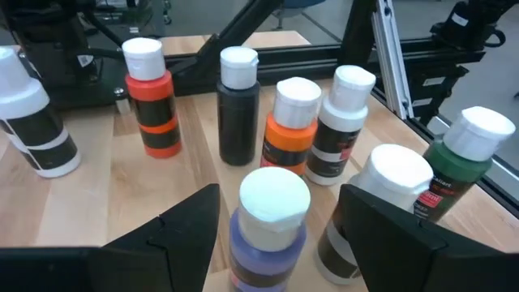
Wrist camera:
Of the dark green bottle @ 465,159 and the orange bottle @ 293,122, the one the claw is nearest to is the orange bottle.
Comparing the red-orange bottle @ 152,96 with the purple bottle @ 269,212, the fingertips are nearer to the purple bottle.
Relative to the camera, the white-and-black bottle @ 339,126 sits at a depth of 18.8 cm.
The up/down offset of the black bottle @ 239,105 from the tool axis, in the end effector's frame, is 1.8 cm up.
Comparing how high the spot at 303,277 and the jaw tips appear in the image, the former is lower.
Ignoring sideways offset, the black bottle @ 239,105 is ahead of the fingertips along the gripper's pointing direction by 10.0 cm.
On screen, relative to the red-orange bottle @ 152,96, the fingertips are lower.
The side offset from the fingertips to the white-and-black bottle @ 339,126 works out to 4.5 cm to the right.
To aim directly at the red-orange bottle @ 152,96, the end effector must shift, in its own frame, up.
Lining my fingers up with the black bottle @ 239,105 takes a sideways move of 2.7 cm to the left.
